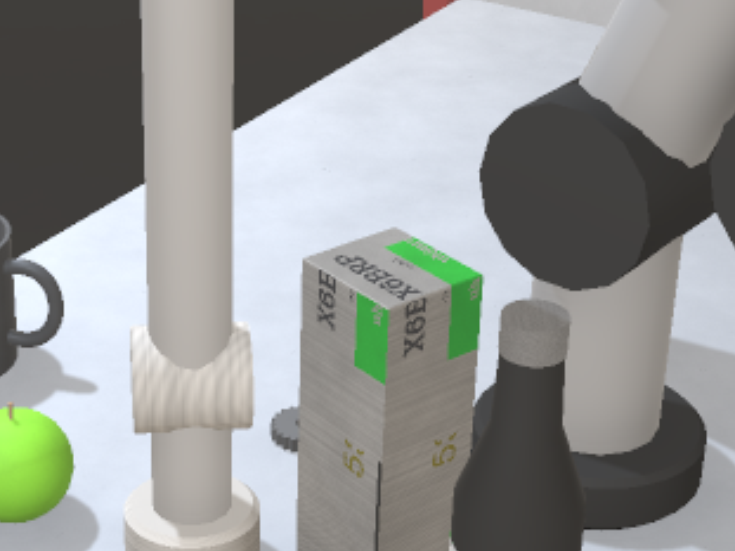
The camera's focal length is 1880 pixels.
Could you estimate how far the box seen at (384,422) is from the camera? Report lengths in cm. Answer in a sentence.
The depth at the box seen at (384,422) is 91.7 centimetres.
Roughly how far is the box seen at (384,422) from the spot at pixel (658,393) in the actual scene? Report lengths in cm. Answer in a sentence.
Measured in 3D, the distance from the box seen at (384,422) to the spot at pixel (658,393) is 22.7 centimetres.
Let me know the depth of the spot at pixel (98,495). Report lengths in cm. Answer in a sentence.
From where the picture was taken, the spot at pixel (98,495) is about 108.2 centimetres away.
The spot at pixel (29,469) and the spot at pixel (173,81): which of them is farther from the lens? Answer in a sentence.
As for the spot at pixel (29,469) and the spot at pixel (173,81), the farther away is the spot at pixel (29,469).
